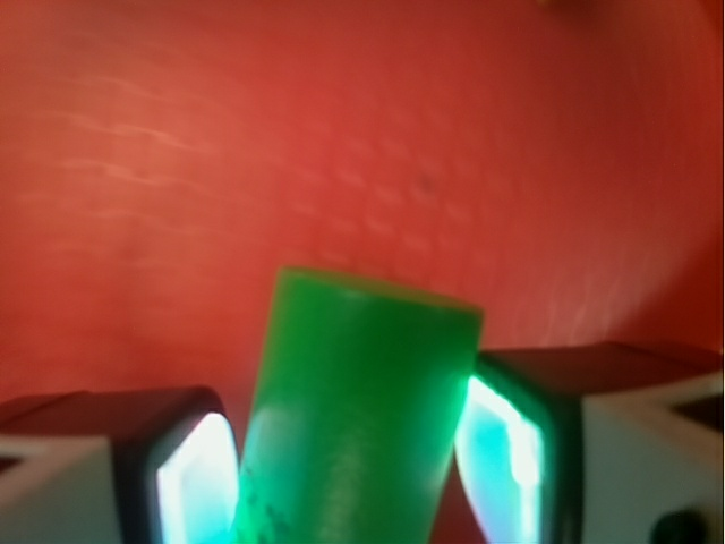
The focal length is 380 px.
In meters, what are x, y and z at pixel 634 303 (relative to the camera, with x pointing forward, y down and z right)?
(0.095, 0.007, 0.078)

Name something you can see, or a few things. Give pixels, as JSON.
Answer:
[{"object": "cylinder", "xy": [352, 421]}]

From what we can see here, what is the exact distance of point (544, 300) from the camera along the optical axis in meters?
0.09

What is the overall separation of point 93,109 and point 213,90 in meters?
0.03

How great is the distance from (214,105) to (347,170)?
0.107 feet

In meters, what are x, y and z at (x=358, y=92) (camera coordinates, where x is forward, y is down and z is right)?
(0.084, -0.042, 0.003)

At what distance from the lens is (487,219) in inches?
3.52

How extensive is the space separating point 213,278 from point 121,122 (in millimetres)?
40

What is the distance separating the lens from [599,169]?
9.2 centimetres

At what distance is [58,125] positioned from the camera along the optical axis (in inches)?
3.03

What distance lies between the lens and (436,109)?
0.284 ft

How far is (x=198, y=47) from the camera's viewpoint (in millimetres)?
79

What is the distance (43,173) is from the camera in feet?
0.25

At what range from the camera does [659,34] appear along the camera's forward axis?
9.4cm

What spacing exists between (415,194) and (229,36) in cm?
5.5
